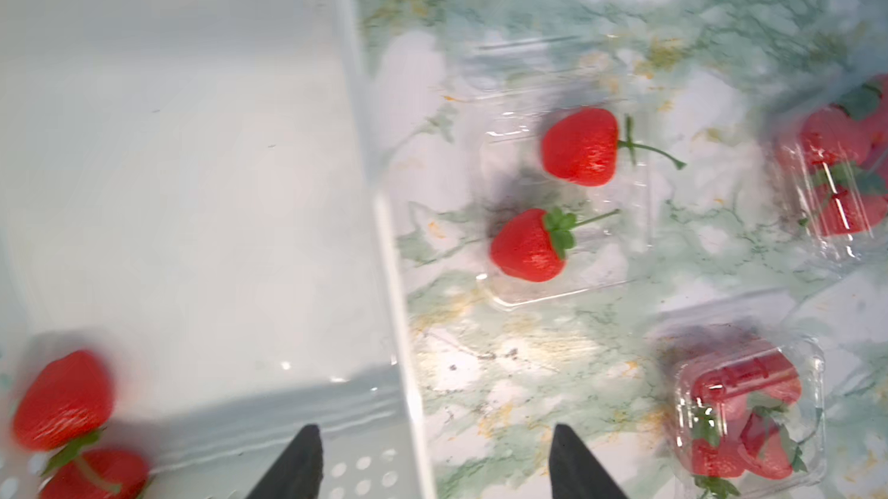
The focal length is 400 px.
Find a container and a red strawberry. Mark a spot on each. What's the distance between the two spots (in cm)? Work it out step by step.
Container: at (867, 163), depth ≈ 23.3 cm
Red strawberry: at (68, 401), depth ≈ 20.9 cm
Gap in the image plane ≈ 46.1 cm
Depth gap = 23.3 - 20.9 = 2.4 cm
Straight-line distance = √(gap in the image plane² + depth gap²) = √(46.1² + 2.4²) = 46.2 cm
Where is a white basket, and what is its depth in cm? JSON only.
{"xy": [99, 160], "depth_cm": 20.9}
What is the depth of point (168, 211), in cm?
21.7
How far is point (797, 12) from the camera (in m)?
0.247
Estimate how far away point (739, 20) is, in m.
0.243
